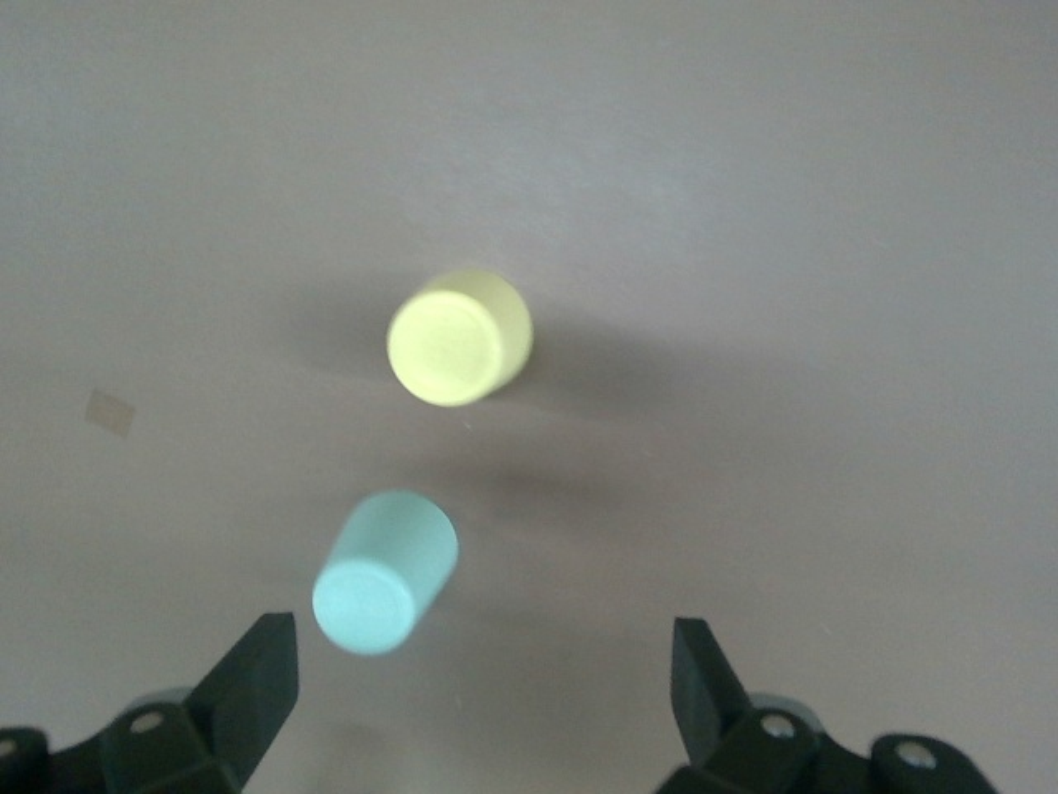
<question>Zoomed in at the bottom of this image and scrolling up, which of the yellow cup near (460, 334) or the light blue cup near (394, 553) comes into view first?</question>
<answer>The light blue cup.</answer>
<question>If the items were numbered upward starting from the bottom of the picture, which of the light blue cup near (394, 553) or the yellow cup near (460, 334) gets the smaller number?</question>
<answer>The light blue cup.</answer>
